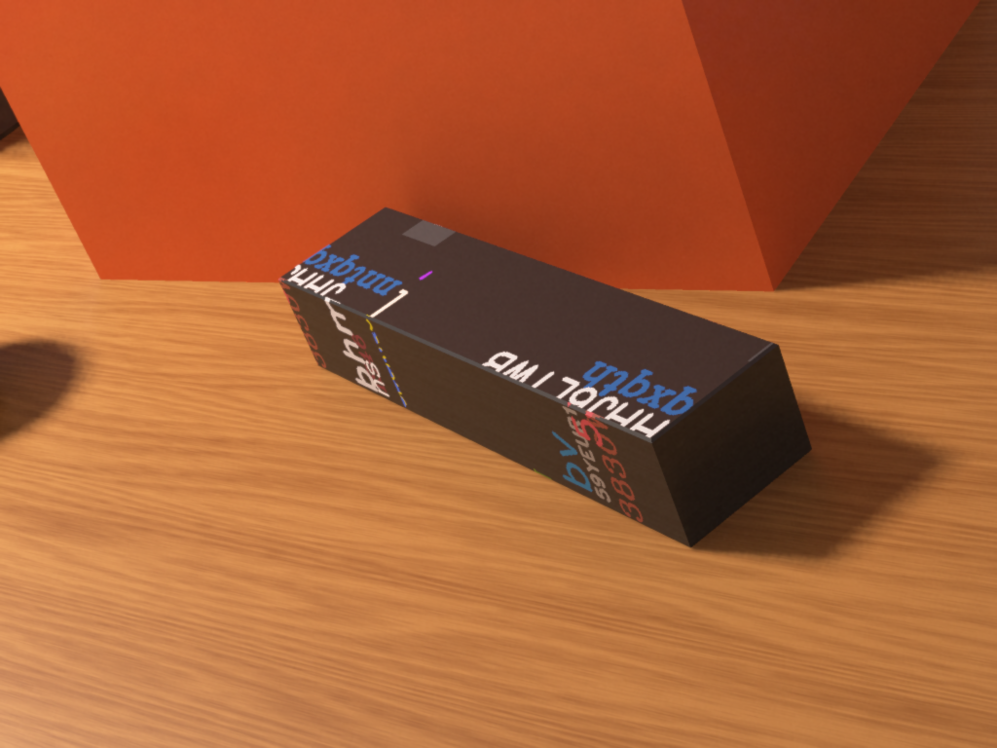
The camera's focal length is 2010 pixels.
> Can you tell if the box at (554, 370) is closer to the camera than the spot at (220, 274)? True or false?
true
> Next: the spot at (24, 130) or the spot at (614, 324), which is closer to the camera? Tell me briefly.
The spot at (614, 324) is the nearer one.
> What is the direct line distance between the box at (554, 370) and the spot at (681, 275)? Measure in cm. Tell me briefly.
Estimated: 9.7 cm.
> the depth at the spot at (637, 483)? Measure in cm. Tell me briefly.
About 52.9 cm from the camera.
